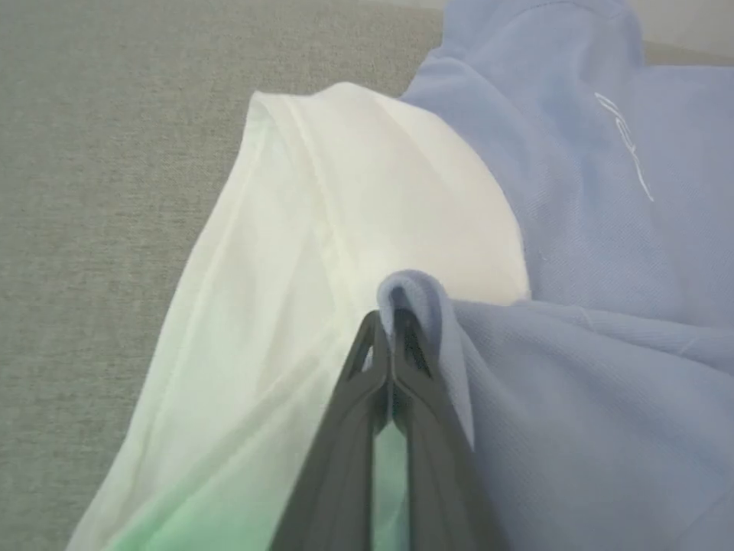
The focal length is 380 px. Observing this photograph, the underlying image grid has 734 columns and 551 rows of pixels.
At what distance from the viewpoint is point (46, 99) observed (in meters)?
0.202

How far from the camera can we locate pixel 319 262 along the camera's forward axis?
0.471 feet

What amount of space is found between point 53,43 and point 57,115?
77 millimetres

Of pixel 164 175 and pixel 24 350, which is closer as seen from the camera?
pixel 24 350

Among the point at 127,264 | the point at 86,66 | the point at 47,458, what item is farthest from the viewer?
the point at 86,66

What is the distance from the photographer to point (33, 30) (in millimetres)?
237

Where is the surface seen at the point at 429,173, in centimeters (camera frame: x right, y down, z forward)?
(2.6, -4.3, 15.8)

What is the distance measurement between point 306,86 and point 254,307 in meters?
0.140

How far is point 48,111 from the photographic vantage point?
0.648ft

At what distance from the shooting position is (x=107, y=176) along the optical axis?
0.575 ft

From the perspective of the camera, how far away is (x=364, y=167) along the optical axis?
0.155 m

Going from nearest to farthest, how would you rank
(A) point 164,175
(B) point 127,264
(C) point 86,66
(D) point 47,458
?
(D) point 47,458, (B) point 127,264, (A) point 164,175, (C) point 86,66

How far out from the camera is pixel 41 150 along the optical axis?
0.603ft

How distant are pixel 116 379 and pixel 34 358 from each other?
0.032 meters

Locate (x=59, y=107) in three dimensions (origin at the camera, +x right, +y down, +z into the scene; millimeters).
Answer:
(-157, -86, 199)

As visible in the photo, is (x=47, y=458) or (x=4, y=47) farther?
(x=4, y=47)

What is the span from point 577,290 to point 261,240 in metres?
0.132

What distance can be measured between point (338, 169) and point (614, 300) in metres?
0.127

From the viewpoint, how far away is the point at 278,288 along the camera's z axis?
0.457 feet

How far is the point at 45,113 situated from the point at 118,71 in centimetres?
4.4

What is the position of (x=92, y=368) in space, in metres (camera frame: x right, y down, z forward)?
(-0.093, 0.032, 0.136)

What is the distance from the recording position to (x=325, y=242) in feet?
0.479

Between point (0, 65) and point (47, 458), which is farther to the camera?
point (0, 65)
